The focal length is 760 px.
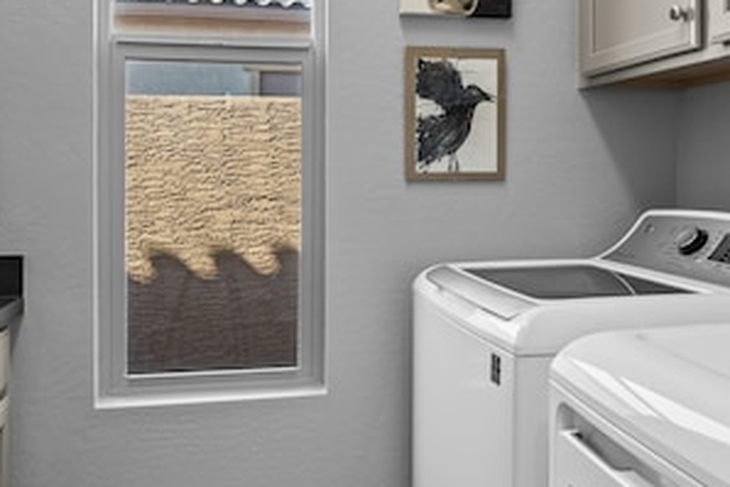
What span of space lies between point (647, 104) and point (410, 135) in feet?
2.29

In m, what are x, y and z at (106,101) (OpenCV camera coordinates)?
(-0.67, -0.37, 1.96)

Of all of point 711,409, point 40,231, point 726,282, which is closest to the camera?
point 711,409

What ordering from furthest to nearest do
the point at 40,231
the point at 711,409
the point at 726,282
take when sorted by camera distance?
the point at 40,231 → the point at 726,282 → the point at 711,409

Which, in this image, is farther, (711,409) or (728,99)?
(728,99)

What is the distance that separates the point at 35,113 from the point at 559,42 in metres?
1.38

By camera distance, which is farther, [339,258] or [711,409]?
[339,258]

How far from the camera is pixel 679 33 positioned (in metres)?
1.53

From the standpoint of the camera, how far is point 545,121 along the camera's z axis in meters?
2.06

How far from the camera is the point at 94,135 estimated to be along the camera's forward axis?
189 centimetres

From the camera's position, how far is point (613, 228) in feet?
6.92

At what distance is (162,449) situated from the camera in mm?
1973

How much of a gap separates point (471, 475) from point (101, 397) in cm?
104

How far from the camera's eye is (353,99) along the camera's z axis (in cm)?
197

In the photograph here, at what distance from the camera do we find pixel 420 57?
1.98 meters

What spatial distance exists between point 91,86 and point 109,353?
2.27 ft

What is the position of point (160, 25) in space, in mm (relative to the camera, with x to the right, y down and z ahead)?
(-543, -584, 1988)

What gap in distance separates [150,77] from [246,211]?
44 cm

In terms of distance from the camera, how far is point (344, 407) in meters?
2.05

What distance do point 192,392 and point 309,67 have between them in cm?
93

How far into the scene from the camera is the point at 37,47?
6.05ft

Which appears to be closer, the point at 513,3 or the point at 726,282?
the point at 726,282

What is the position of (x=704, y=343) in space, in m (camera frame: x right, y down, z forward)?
(0.44, 0.13, 0.97)
